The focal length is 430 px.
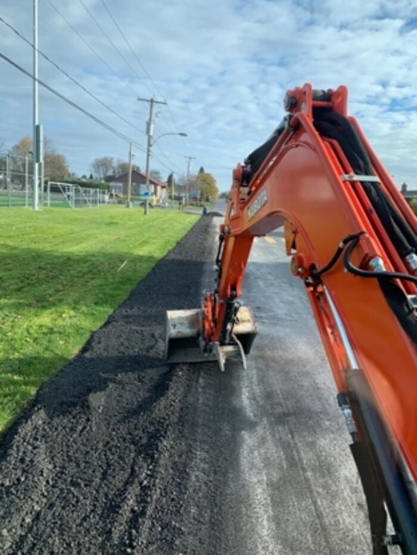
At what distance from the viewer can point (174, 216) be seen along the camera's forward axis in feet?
115

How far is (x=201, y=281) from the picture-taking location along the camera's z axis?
31.4 feet

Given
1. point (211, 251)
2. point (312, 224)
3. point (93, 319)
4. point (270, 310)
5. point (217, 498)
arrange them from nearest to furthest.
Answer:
point (312, 224)
point (217, 498)
point (93, 319)
point (270, 310)
point (211, 251)

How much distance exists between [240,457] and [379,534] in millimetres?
1859

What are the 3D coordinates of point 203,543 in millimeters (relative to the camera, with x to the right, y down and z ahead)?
(-29, 1524, 2484)

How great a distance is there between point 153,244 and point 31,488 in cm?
1295

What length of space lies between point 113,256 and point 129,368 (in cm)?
759

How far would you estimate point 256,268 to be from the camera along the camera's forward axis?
1162 cm

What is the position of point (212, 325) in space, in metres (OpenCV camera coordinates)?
(0.05, 0.50, 4.52)

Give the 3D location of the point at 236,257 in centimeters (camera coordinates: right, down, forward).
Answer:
(26, -18, 393)

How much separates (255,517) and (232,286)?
2.03 meters

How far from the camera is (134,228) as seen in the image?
20562 mm

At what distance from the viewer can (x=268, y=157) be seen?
2969 millimetres

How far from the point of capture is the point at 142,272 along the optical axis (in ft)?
33.2

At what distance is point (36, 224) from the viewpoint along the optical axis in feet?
56.7

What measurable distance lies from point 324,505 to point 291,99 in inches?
99.9

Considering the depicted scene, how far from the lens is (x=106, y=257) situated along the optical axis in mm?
11633

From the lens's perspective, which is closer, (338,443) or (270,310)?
(338,443)

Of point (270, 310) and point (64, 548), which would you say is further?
point (270, 310)

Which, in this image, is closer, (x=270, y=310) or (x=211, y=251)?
(x=270, y=310)

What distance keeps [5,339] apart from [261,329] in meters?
3.44

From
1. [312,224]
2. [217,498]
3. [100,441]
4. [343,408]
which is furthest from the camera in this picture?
[100,441]

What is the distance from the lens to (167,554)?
2396mm
